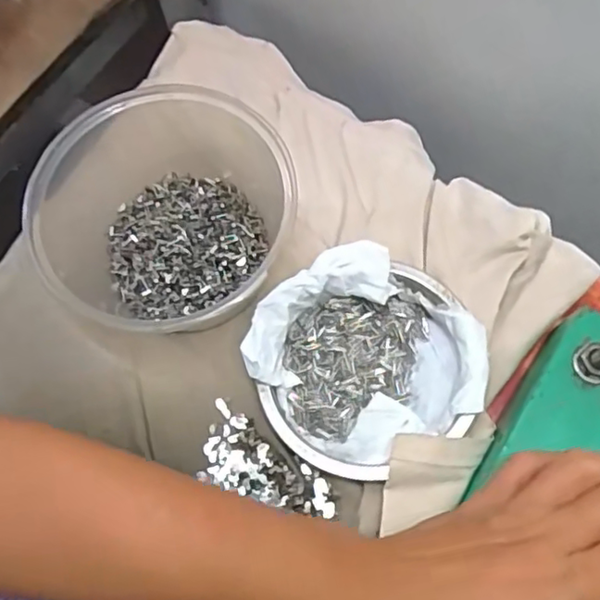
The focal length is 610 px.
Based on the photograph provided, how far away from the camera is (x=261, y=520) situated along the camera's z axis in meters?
0.26

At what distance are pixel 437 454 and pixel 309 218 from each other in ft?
0.56

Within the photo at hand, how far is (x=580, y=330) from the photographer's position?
31.5cm

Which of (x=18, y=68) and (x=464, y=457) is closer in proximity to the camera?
(x=464, y=457)

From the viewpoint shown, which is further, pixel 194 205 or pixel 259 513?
pixel 194 205

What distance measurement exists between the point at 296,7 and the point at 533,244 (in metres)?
0.25

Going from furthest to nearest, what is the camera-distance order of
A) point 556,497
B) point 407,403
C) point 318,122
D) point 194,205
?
point 318,122 → point 194,205 → point 407,403 → point 556,497

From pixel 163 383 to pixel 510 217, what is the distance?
23.3 centimetres

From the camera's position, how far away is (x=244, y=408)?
0.35m

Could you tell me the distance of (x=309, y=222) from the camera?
1.311 feet

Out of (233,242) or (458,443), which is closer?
(458,443)

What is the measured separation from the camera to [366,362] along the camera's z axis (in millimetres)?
364

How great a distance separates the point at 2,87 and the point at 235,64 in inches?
6.11

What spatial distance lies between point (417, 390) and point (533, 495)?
0.367 feet

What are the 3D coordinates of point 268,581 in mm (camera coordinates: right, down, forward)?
(-13, 112, 243)

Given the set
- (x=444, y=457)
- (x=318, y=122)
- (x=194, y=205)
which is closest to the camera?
(x=444, y=457)

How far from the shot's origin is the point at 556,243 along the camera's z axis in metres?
0.37

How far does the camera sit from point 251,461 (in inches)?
13.55

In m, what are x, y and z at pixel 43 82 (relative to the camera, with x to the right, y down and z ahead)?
(-0.172, -0.145, 0.409)

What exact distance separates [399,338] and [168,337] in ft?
0.46

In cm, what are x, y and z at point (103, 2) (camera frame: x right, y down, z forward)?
(-13.4, -20.3, 41.6)

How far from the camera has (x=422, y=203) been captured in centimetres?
39.3

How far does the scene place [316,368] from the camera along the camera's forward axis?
14.37 inches
